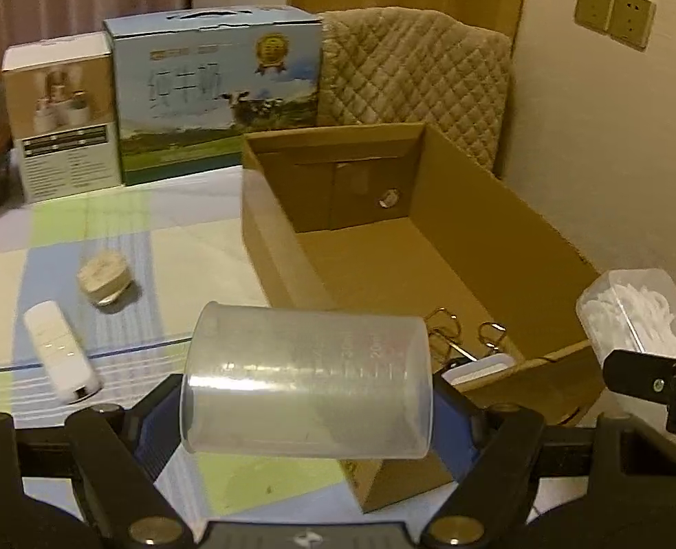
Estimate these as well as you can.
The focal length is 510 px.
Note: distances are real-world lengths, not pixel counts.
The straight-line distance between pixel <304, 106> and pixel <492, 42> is 43 cm.
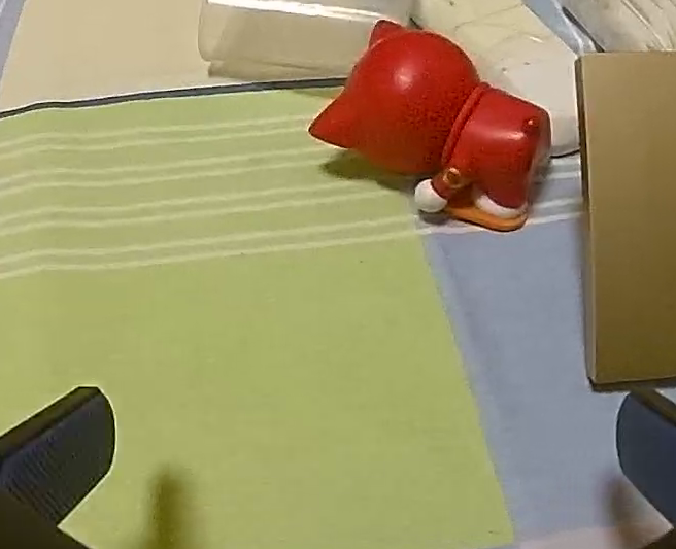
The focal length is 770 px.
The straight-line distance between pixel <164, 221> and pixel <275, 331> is 5 cm.
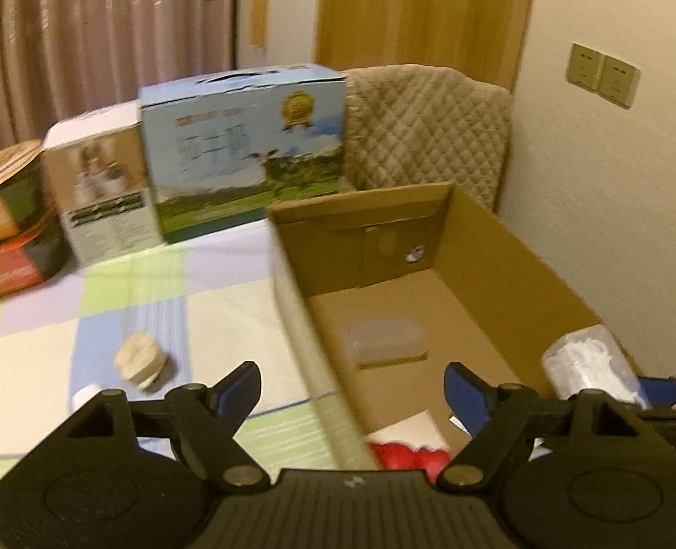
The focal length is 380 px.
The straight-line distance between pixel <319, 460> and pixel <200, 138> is 38 cm.
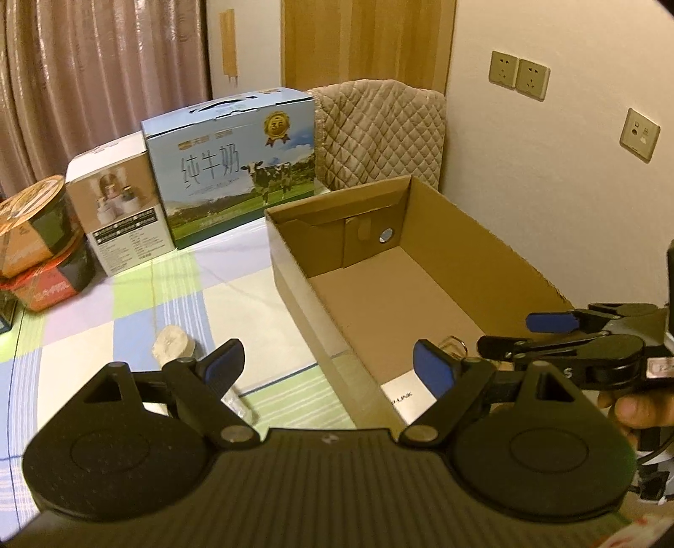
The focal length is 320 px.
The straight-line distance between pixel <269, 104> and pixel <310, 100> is 7 cm.
